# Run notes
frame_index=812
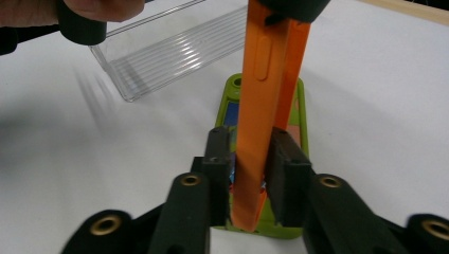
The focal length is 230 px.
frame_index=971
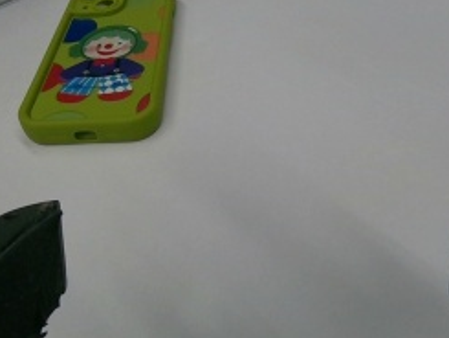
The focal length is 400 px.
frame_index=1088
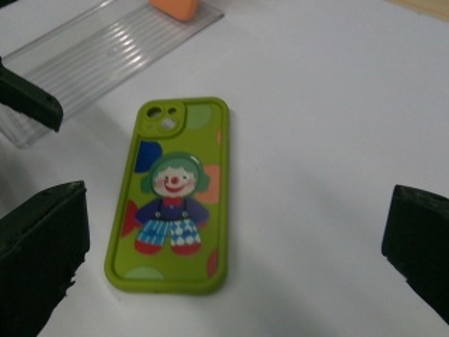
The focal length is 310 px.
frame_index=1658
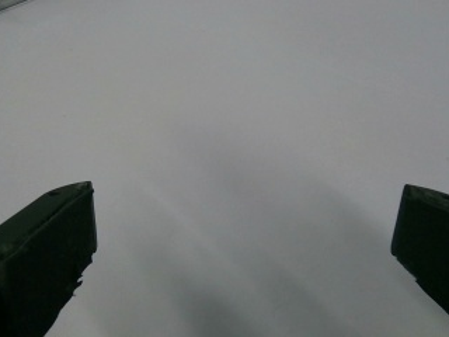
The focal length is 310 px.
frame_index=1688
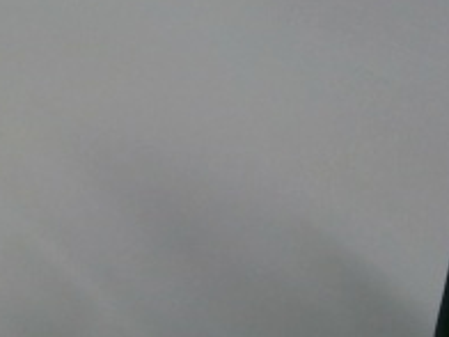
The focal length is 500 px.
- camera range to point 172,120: 0.192 m
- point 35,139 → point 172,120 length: 0.053 m
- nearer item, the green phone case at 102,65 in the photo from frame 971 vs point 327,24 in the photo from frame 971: The green phone case at 102,65 in the photo from frame 971
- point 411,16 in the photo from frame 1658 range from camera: 0.243 m
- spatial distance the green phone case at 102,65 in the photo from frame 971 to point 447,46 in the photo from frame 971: 0.211 m
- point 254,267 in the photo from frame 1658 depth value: 0.134 m
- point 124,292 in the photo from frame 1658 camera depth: 0.128 m
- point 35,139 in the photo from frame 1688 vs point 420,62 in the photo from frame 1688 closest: Point 35,139 in the photo from frame 1688
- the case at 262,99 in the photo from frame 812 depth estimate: 0.069 m
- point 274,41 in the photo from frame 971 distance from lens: 0.262 m
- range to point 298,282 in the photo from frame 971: 0.155 m
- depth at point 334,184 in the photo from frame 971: 0.185 m
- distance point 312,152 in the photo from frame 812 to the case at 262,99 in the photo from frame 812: 0.130 m
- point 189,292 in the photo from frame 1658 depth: 0.128 m
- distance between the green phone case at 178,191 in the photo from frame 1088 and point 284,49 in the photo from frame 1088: 0.177 m
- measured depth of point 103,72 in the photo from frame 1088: 0.297 m
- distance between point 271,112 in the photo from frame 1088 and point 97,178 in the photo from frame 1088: 0.148 m
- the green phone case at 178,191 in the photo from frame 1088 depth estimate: 0.206 m
